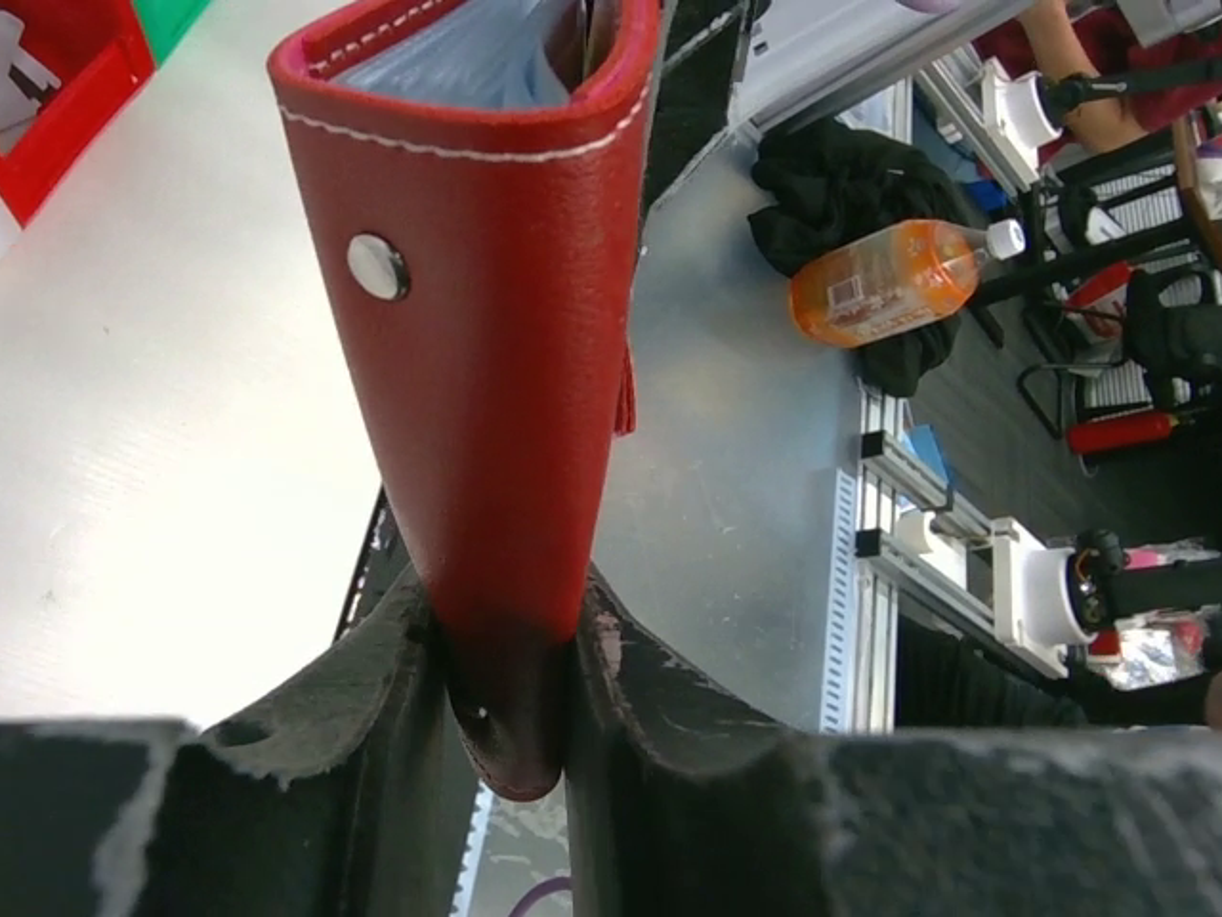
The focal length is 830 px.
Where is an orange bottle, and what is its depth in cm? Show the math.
Position in the image: (879, 287)
Edge pixels: (891, 226), (923, 324)
Span in pixels = √((923 - 891)² + (324 - 226)²) = 103 px
Actual span ≈ 9.6 cm
Depth = focal length × actual span / span in pixels = 830 × 9.6 / 103 = 77.4 cm
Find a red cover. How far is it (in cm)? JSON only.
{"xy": [497, 191], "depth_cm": 5.9}
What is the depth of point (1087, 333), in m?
4.039
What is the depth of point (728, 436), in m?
0.727
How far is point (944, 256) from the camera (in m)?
0.732
